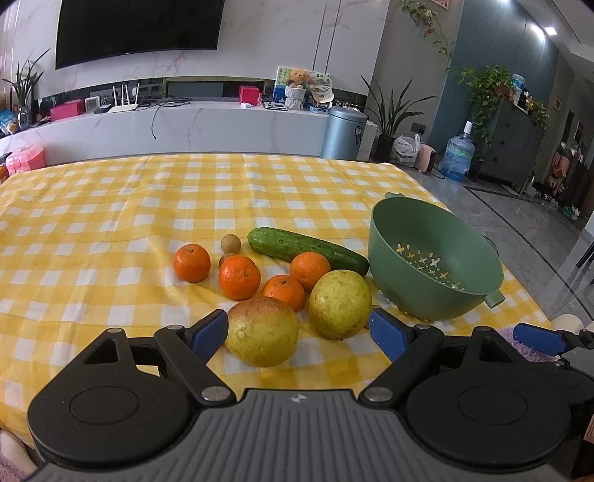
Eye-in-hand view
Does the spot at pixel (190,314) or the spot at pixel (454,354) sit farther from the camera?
The spot at pixel (190,314)
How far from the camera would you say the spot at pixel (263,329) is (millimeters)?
212 millimetres
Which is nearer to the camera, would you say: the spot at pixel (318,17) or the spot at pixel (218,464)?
The spot at pixel (218,464)
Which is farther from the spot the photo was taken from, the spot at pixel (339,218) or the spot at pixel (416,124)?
The spot at pixel (416,124)
